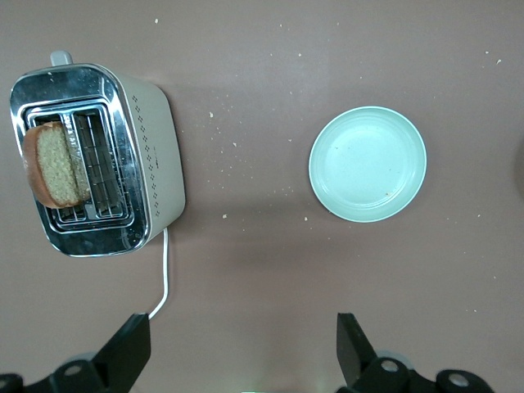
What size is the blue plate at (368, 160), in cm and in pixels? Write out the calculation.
True size ≈ 19.8 cm
Edges: (325, 206), (409, 122)
Size in the image = √((409 - 325)² + (206 - 122)²) = 119 px
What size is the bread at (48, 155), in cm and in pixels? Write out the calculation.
True size ≈ 10.0 cm
Edges: (38, 126), (67, 207)
Size in the image = √((67 - 38)² + (207 - 126)²) = 86 px
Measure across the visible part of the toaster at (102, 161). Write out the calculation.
True size ≈ 24.1 cm
Edges: (78, 63), (125, 252)
Size in the image = √((125 - 78)² + (252 - 63)²) = 195 px
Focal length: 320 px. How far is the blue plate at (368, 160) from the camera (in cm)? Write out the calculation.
Distance from the camera = focal length × true size / size in the image = 320 × 19.8 / 119 = 53.2 cm
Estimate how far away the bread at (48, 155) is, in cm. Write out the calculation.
Distance from the camera = focal length × true size / size in the image = 320 × 10.0 / 86 = 37.2 cm
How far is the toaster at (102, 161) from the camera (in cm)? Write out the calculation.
Distance from the camera = focal length × true size / size in the image = 320 × 24.1 / 195 = 39.5 cm
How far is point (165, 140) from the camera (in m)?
0.50
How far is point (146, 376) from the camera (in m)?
0.69
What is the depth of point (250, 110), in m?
0.55
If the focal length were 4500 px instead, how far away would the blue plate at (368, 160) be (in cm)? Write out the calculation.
Distance from the camera = focal length × true size / size in the image = 4500 × 19.8 / 119 = 748.7 cm
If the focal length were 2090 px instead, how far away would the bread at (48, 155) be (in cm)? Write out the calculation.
Distance from the camera = focal length × true size / size in the image = 2090 × 10.0 / 86 = 243.0 cm
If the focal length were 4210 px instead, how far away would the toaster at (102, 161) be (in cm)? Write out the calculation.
Distance from the camera = focal length × true size / size in the image = 4210 × 24.1 / 195 = 520.3 cm
